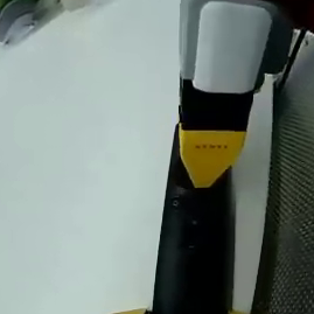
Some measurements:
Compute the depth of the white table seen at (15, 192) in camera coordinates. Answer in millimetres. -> About 179 mm.
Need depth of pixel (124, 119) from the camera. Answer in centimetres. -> About 20.6 cm.
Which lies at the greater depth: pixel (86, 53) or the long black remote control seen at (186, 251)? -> Pixel (86, 53).
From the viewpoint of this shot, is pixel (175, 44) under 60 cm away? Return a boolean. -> True
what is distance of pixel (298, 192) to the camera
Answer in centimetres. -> About 13.7 cm.
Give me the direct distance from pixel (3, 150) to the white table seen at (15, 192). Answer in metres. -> About 0.061 m.
